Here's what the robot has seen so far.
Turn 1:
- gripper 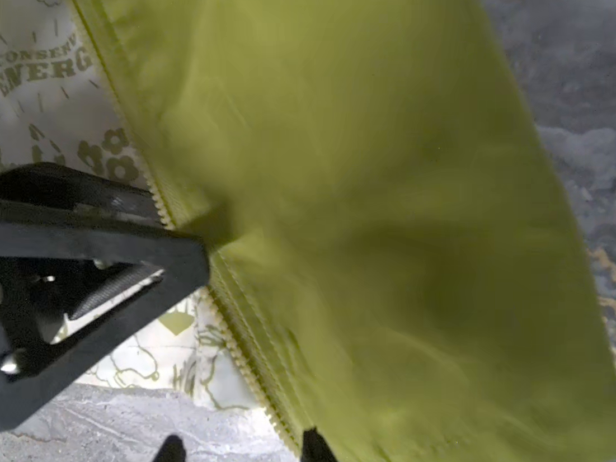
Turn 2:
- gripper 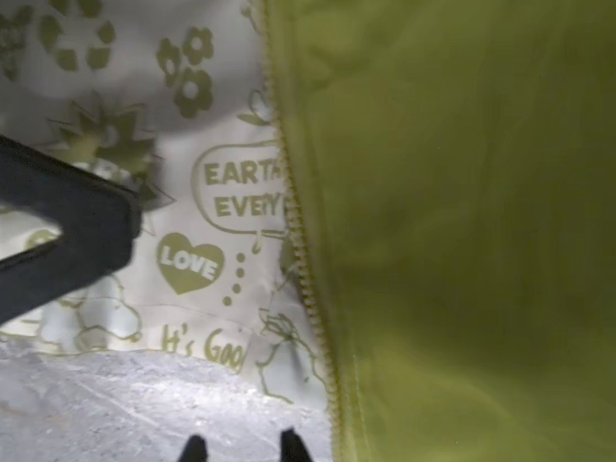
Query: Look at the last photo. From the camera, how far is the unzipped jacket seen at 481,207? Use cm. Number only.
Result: 14.4
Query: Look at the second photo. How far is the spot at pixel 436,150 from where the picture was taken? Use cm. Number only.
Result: 14.0
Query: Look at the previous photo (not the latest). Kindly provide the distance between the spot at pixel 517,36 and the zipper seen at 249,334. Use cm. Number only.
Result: 12.9
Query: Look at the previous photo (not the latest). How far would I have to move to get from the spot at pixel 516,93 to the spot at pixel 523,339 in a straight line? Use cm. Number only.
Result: 6.9
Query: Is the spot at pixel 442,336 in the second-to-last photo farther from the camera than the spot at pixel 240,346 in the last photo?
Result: Nope.
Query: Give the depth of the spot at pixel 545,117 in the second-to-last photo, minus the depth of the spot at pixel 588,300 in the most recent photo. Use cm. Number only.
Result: -2.1
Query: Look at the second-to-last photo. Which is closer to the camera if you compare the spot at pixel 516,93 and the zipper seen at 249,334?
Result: spot at pixel 516,93
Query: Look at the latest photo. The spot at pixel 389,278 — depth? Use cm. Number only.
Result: 14.8
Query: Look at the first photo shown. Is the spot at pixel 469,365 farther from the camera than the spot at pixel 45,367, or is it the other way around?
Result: spot at pixel 469,365
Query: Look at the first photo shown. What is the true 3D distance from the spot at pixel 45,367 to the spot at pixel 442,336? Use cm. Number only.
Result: 12.8
